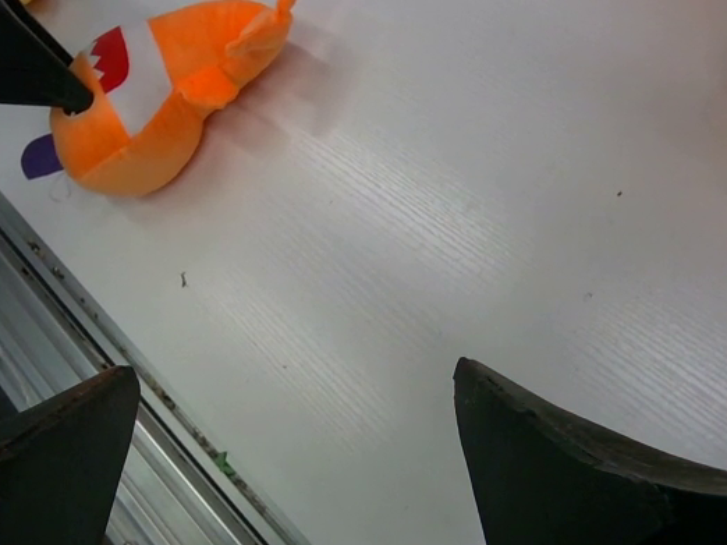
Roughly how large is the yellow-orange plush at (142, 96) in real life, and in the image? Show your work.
Actual size ~ 17.3 cm
Endpoints: (73, 179), (223, 0)
Size in the image = sqrt((223 - 73)**2 + (179 - 0)**2) = 234 px
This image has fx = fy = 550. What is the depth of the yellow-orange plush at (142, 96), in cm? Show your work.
Depth = focal length * actual size / size in the image = 550 * 17.3 / 234 = 40.7 cm
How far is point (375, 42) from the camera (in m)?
0.394
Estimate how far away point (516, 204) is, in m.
0.342
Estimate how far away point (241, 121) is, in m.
0.436
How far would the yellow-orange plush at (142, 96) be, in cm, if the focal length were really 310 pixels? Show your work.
Depth = focal length * actual size / size in the image = 310 * 17.3 / 234 = 22.9 cm
